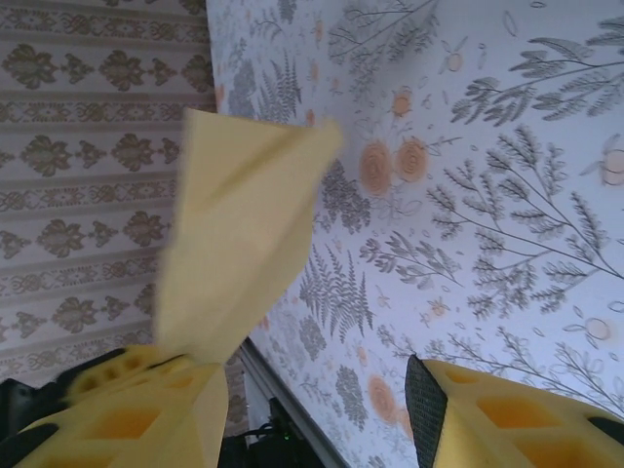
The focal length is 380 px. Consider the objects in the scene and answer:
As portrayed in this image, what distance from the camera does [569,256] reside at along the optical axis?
0.166 meters

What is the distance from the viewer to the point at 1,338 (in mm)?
638

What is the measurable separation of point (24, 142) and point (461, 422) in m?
0.770

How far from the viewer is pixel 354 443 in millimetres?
383

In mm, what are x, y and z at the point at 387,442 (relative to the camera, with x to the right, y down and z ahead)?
(63, 180, 326)

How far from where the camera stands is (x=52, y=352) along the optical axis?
674 millimetres

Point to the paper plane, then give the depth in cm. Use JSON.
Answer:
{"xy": [239, 234], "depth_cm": 19.8}

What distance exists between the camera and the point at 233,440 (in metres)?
0.506

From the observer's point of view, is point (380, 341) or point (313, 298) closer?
point (380, 341)

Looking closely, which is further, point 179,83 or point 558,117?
point 179,83

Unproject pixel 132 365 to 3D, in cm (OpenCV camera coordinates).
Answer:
(-10.7, 7.7, 22.2)

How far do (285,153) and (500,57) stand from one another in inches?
4.49

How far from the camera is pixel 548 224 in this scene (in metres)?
0.172

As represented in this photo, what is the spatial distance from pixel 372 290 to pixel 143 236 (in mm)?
550

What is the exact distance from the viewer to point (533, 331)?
0.186 m

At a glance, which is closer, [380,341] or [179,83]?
[380,341]

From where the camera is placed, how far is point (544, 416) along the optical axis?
64mm

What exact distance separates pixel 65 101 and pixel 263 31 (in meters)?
0.404
